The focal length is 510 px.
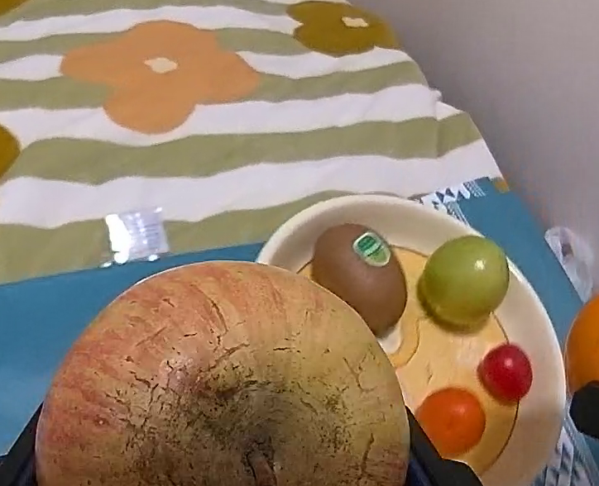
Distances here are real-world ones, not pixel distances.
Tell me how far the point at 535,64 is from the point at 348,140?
45.3 centimetres

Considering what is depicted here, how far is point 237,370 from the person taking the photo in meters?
0.072

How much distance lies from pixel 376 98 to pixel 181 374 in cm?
76.6

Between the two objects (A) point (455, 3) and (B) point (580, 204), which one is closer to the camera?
(B) point (580, 204)

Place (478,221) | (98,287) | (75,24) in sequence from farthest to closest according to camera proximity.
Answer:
(75,24) → (478,221) → (98,287)

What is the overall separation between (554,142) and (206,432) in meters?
0.956

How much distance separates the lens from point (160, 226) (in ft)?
1.774

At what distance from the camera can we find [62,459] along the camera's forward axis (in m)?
0.065

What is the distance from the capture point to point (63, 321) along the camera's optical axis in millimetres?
251

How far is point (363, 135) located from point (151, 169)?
304 millimetres

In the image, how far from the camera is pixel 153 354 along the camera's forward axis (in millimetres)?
70

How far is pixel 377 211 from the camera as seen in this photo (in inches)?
12.73

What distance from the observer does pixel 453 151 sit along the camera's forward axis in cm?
74.2

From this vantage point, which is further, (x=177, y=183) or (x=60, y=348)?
(x=177, y=183)

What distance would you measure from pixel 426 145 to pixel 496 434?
0.540 metres

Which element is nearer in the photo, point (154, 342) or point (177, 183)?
point (154, 342)

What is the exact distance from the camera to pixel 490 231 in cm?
38.3

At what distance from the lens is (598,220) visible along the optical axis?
802 millimetres

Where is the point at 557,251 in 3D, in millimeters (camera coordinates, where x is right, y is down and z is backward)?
(465, 8, -833)

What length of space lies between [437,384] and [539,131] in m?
0.770

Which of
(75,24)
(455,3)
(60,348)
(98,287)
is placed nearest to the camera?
(60,348)

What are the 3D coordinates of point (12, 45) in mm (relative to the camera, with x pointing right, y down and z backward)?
(-436, -321, -667)

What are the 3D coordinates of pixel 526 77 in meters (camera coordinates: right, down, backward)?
(0.444, -0.320, -0.879)
